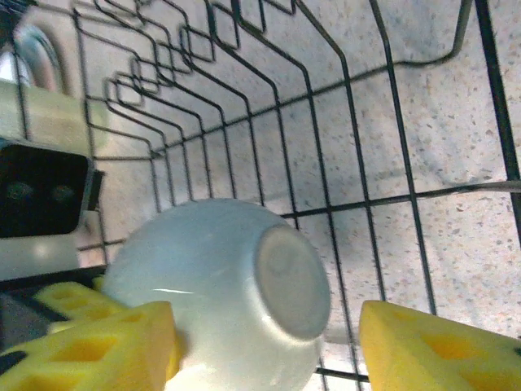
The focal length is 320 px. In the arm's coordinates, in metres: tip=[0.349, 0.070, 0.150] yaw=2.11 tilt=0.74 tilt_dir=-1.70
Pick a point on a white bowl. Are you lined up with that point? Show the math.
White bowl: pixel (220, 285)
Going straight down, the gripper lands at: (391, 245)
Offset right in the image ≈ -0.026 m
Offset up in the image ≈ 0.004 m
Image right, in the arm's axes = (cos(yaw), sin(yaw)) = (cos(2.11), sin(2.11)) = (-0.513, 0.858)
Image up, in the arm's axes = (-sin(yaw), cos(yaw)) = (-0.858, -0.513)
Move = offset right · image right + offset up · image up = -0.026 · (-0.513, 0.858) + 0.004 · (-0.858, -0.513) = (0.010, -0.024) m
Goal = tip + move = (0.349, 0.070) + (0.010, -0.024) = (0.359, 0.046) m
Length of the move = √(0.010² + (-0.024)²) = 0.026 m
Lined up (within 0.02 m)? 0.026 ≥ 0.02, so no
